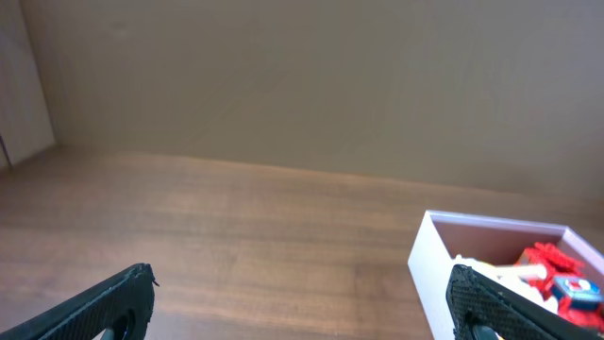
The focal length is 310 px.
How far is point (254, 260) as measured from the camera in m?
0.418

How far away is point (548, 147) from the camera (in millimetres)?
626

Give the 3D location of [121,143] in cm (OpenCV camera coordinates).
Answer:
(-39.9, -6.0, 66.9)

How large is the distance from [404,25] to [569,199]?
544mm

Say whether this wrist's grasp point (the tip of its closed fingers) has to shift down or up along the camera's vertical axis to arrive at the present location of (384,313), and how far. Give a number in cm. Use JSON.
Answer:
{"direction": "down", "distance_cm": 13.6}

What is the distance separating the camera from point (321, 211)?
54.0cm

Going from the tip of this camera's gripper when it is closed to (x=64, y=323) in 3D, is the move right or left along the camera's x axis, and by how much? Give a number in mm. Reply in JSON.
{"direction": "left", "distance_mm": 47}

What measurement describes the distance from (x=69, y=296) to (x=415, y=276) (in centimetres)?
41.7

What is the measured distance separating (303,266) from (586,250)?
13.74 inches

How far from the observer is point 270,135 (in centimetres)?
64.5

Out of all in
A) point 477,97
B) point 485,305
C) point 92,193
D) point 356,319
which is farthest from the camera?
point 477,97

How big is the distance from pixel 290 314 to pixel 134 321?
0.951 feet

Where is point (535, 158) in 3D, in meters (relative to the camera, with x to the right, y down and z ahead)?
(0.489, -0.026, 0.637)

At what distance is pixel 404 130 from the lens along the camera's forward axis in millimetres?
624

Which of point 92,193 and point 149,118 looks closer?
point 92,193

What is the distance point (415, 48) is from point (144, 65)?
51.3cm

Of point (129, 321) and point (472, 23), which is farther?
point (472, 23)

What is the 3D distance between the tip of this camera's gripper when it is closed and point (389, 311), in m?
0.318

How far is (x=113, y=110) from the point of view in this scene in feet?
2.084

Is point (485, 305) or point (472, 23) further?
point (472, 23)

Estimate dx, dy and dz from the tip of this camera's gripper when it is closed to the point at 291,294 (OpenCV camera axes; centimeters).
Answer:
(-1.3, 11.7, 27.7)

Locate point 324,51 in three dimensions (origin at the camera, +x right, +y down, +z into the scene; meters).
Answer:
(0.039, -0.219, 0.563)

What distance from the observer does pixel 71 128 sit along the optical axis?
0.659 m

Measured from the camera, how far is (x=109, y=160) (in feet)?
2.038

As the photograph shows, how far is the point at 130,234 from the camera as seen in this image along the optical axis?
17.11 inches

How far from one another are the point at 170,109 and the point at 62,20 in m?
0.239

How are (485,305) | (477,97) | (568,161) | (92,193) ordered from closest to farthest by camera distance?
1. (485,305)
2. (92,193)
3. (477,97)
4. (568,161)
